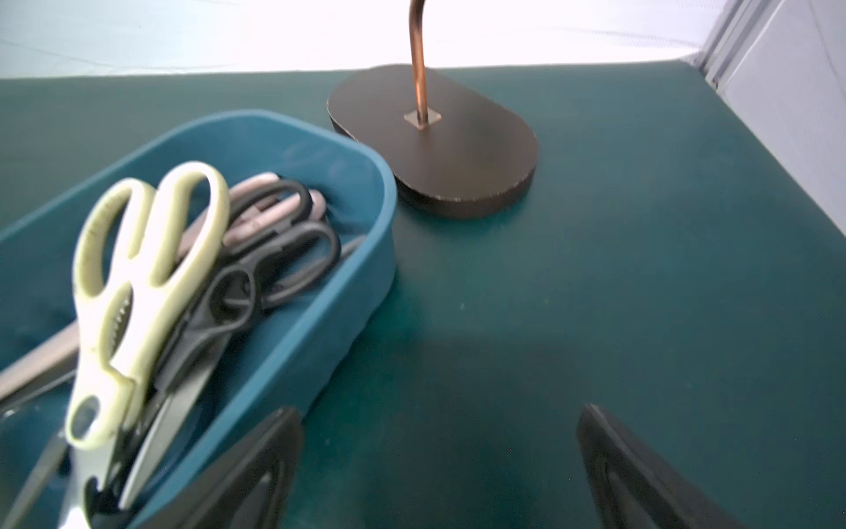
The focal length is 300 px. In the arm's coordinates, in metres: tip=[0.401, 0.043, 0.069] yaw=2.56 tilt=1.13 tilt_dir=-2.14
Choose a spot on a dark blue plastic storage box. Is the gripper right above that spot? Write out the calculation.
Dark blue plastic storage box: at (280, 368)
Where the gripper would land: (434, 455)
Offset right in the image ≈ -0.051 m
Offset up in the image ≈ 0.016 m
Image right, in the arm's axes = (cos(yaw), sin(yaw)) = (cos(2.56), sin(2.56)) = (-0.836, 0.549)
Image up, in the arm's axes = (-sin(yaw), cos(yaw)) = (-0.549, -0.836)
Move = offset right × image right + offset up × image up = -0.051 × (-0.836, 0.549) + 0.016 × (-0.549, -0.836) = (0.034, -0.041) m
New position = tip + move = (0.401, 0.043) + (0.034, -0.041) = (0.435, 0.002) m
Length of the move = √(0.034² + (-0.041)²) = 0.053 m
Lined up (within 0.02 m)? 0.053 ≥ 0.02, so no
